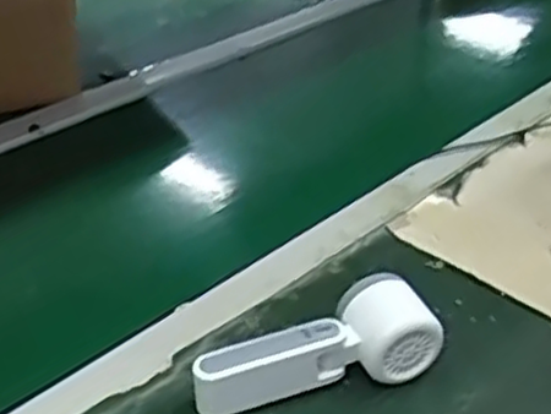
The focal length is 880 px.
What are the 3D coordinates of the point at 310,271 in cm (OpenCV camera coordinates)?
(2.7, 5.1, 70.7)

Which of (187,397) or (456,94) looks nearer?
(187,397)

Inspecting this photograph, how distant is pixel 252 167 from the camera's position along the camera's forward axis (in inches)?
97.65

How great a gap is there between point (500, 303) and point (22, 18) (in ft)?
1.703

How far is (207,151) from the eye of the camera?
2534 millimetres

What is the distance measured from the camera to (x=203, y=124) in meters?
2.470

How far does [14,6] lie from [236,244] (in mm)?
1831

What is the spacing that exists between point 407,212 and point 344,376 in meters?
0.213

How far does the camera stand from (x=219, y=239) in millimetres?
2637

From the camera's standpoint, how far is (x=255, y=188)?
2516 millimetres

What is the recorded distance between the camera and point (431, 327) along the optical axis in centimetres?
60.2

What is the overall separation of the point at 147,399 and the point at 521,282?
1.035 ft

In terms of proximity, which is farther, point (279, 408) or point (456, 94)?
point (456, 94)

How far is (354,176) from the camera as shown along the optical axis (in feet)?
7.509

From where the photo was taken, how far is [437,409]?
1.965 feet

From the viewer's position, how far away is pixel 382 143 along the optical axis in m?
2.160

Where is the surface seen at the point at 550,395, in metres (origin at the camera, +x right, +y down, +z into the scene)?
(0.186, 0.127, 0.615)

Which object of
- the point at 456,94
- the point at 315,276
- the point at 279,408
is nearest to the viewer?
the point at 279,408

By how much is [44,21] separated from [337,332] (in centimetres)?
47.3

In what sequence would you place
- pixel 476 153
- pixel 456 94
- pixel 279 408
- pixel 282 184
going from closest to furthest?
pixel 279 408 < pixel 476 153 < pixel 456 94 < pixel 282 184

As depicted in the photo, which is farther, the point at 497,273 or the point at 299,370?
the point at 497,273

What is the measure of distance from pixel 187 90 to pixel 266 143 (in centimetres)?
27.1

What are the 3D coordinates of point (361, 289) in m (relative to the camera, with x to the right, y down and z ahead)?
(0.059, 0.057, 0.617)
